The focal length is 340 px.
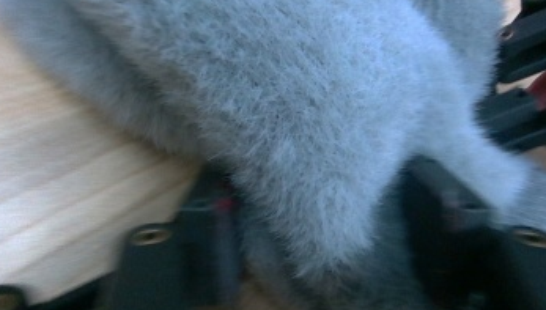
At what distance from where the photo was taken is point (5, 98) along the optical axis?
0.099m

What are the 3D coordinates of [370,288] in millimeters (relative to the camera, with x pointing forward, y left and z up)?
(83, -24, -33)

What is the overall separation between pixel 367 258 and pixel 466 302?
24mm

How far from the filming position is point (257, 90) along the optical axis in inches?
3.10

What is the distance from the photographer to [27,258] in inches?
3.34

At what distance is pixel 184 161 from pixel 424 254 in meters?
0.067

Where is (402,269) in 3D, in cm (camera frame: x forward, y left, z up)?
(8.3, -3.2, -2.9)

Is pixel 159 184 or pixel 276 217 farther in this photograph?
pixel 159 184

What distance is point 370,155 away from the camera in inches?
3.31

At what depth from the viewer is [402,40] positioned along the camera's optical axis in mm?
87

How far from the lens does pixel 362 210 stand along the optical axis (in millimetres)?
83

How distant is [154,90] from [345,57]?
46 mm

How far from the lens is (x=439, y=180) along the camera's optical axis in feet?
0.261

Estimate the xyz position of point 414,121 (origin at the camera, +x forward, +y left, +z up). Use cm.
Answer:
(9.0, -3.8, 0.9)

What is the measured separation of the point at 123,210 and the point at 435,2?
104 mm

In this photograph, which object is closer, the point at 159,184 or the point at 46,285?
the point at 46,285

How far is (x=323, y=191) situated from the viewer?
0.262 feet

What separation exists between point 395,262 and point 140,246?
2.38 inches

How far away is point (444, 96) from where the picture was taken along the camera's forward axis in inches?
3.61

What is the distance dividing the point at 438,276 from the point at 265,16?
0.230 ft

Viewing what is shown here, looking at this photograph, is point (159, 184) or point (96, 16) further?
point (159, 184)
